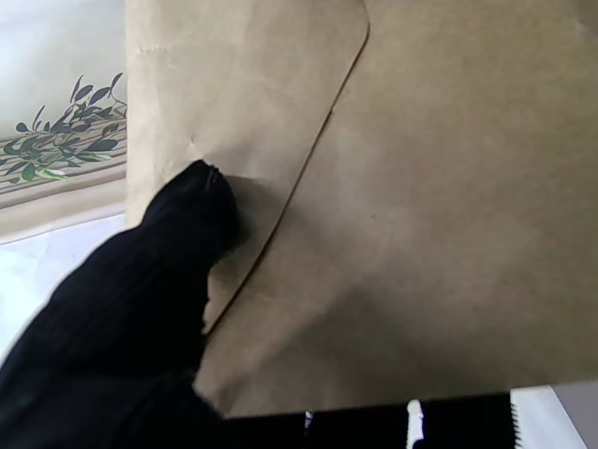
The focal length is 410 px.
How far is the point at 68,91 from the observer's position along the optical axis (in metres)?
0.822

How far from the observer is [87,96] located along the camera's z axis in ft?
2.654

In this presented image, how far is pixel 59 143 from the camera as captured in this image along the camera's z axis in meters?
0.732

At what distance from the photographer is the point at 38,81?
83.9 cm

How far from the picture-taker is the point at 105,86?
2.682 ft

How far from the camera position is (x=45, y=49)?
873 millimetres

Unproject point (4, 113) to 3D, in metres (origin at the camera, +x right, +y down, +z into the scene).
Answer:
(-0.622, -0.235, 0.800)

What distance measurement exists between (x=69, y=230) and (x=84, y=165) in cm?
15.1

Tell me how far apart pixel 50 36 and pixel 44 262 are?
24.71 inches

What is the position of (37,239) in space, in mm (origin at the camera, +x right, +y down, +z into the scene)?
(-396, 23, 582)

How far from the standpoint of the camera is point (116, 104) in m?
0.794

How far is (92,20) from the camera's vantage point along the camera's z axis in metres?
0.900

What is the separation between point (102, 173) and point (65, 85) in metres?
0.309

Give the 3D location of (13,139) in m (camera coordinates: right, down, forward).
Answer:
(-0.560, -0.166, 0.745)

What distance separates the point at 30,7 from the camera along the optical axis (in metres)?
0.932
